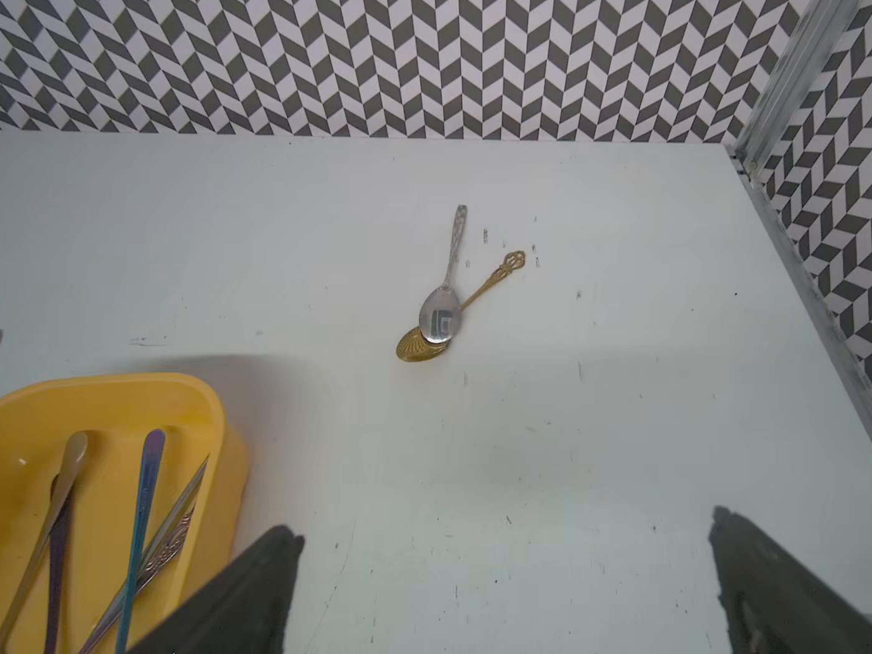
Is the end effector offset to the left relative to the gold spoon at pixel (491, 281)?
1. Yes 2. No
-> 1
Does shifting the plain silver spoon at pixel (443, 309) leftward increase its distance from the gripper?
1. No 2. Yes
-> 2
